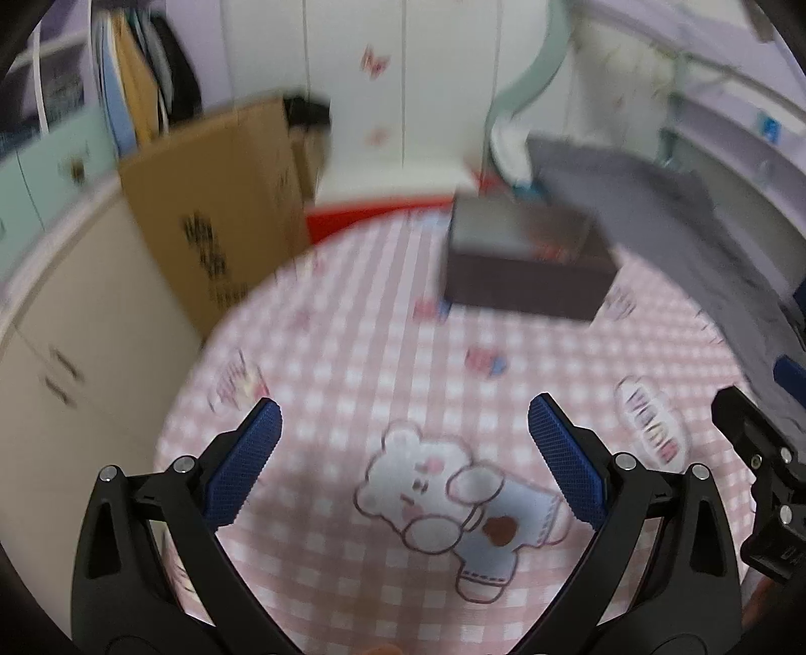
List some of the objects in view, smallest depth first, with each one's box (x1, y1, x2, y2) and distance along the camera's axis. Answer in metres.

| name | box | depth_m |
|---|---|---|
| small blue object | [204, 400, 282, 530] | 0.066 |
| small blue object | [528, 396, 607, 530] | 0.068 |
| blue garment | [454, 479, 561, 586] | 0.149 |
| dark gray open box | [443, 195, 619, 321] | 0.215 |
| brown cardboard box | [120, 99, 309, 338] | 0.642 |
| white cabinet | [306, 0, 404, 166] | 0.908 |
| white cabinet | [404, 0, 499, 169] | 0.937 |
| brown cardboard box | [289, 127, 329, 201] | 1.006 |

